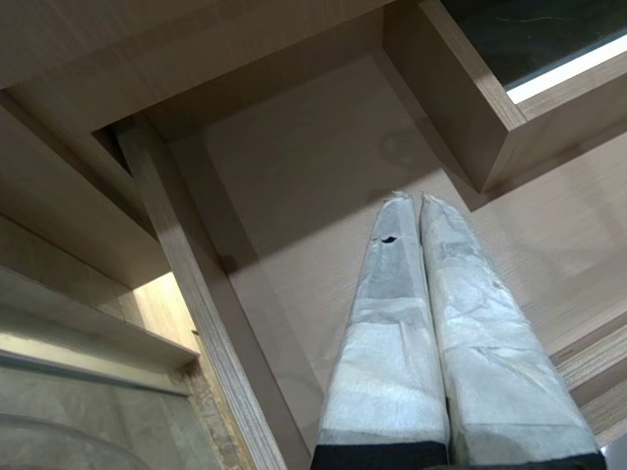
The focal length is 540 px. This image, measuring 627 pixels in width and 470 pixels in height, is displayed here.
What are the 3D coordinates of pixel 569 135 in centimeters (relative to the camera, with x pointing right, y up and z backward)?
(24.2, 9.4, -48.1)

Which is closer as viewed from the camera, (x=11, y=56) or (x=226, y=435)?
(x=11, y=56)

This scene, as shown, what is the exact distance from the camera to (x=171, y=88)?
1.249 ft

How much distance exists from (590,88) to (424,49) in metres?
0.152

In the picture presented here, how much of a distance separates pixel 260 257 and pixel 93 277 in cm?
14.6

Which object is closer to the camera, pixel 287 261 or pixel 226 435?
pixel 287 261

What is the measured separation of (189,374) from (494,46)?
0.553m

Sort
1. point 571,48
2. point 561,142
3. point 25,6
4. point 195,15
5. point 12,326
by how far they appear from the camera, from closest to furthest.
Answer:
1. point 25,6
2. point 195,15
3. point 12,326
4. point 561,142
5. point 571,48

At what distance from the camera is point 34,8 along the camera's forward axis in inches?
10.64

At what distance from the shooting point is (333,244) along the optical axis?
0.509 m

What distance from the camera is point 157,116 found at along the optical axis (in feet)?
1.785

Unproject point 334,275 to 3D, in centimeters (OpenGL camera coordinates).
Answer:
(2.0, -3.8, -49.7)

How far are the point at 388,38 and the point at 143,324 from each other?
386mm

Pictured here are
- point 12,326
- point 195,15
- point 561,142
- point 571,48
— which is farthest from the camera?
point 571,48

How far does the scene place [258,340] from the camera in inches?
18.88

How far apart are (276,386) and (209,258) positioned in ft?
0.400

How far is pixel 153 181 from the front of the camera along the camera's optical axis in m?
0.409

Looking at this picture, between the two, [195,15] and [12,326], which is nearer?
[195,15]

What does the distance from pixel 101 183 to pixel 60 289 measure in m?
0.086

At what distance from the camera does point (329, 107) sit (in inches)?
22.34

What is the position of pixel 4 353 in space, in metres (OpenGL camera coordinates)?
(-0.209, -0.081, -0.384)

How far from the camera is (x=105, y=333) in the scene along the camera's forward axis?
50.9cm

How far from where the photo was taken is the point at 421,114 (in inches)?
21.72
